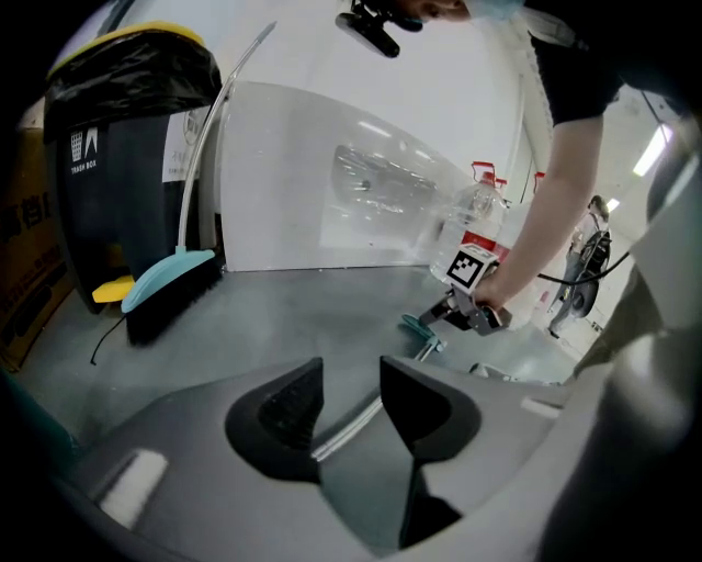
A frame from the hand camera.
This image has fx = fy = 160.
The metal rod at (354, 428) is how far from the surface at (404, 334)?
Approximately 23.5 cm
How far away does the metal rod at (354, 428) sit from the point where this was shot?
Approximately 18.5 cm
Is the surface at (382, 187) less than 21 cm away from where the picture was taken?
No
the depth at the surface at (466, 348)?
Approximately 37.2 cm
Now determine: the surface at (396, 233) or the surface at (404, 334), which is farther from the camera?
The surface at (396, 233)
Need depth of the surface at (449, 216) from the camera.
Approximately 66.9 cm
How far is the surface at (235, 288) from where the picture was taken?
Approximately 36.7 cm
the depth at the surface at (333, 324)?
Approximately 35.3 cm
